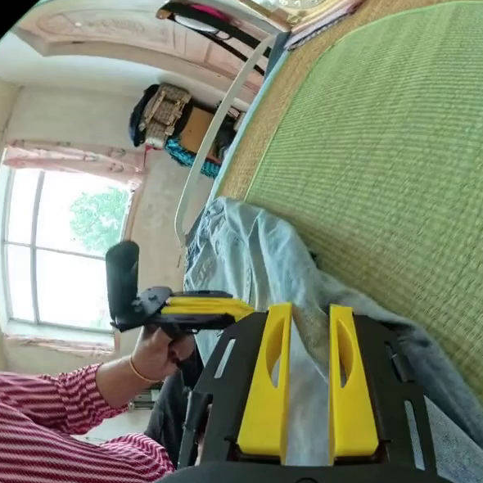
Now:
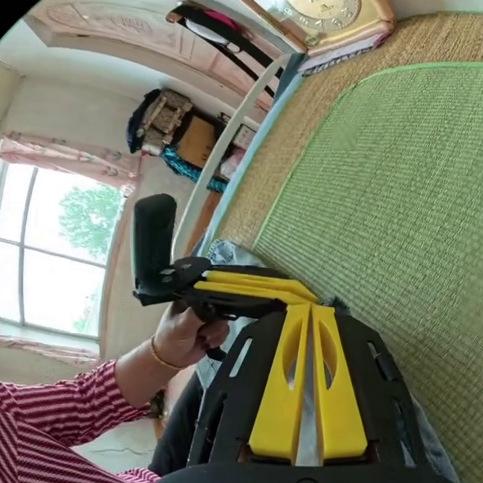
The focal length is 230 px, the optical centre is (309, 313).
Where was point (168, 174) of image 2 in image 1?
[173, 166]
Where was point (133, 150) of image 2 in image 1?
[137, 144]
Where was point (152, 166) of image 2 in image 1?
[157, 159]
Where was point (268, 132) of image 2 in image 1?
[258, 103]
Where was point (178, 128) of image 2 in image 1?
[179, 119]
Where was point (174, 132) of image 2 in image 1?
[176, 123]
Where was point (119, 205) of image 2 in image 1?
[126, 204]
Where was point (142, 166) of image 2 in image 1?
[147, 160]
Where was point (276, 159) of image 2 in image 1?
[265, 122]
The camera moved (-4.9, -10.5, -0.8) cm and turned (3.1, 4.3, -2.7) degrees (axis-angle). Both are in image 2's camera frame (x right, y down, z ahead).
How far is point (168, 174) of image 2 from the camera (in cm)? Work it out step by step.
Same point in image 1: (173, 166)
Lens distortion: too large to triangulate
Estimated depth ~ 236.4 cm
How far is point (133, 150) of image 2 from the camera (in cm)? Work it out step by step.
Same point in image 1: (137, 144)
Lens distortion: too large to triangulate
Estimated depth ~ 143.1 cm
